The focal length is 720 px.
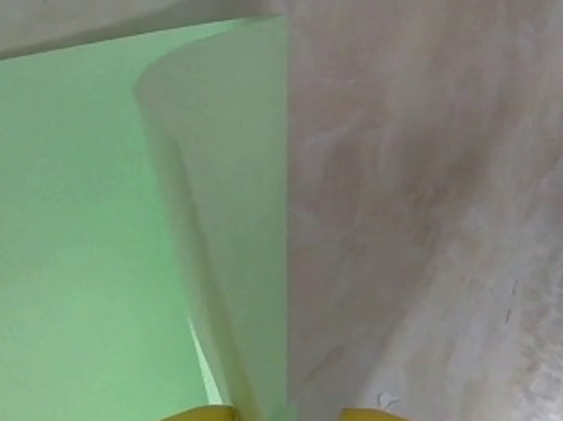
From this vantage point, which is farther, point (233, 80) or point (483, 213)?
point (483, 213)

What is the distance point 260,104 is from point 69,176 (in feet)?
0.168

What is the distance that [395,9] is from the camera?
0.639ft

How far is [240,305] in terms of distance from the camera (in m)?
0.167

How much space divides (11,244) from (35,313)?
1.4 cm

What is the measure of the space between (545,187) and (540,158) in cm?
2.2

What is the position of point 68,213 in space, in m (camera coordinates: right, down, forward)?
(-0.036, 0.000, 0.121)

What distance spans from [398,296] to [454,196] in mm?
45

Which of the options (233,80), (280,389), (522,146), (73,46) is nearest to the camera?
(73,46)

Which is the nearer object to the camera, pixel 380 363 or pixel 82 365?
pixel 82 365

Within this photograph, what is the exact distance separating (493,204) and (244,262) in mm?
154

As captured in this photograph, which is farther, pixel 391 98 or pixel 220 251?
pixel 391 98

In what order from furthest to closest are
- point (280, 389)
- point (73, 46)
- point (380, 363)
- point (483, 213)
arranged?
point (483, 213) > point (380, 363) > point (280, 389) > point (73, 46)

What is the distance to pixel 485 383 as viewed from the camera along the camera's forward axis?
1.067 feet

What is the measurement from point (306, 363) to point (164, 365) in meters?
0.058

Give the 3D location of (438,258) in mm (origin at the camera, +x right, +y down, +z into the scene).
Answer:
(55, 17, 253)

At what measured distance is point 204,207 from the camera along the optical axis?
150mm

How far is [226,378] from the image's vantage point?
16.0cm

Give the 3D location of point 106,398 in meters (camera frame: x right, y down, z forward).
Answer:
(-0.033, 0.036, 0.137)

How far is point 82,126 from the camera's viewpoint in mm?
120

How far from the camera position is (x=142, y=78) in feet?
0.420

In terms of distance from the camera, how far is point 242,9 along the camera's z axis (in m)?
0.146

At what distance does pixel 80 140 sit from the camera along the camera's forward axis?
12.0 cm
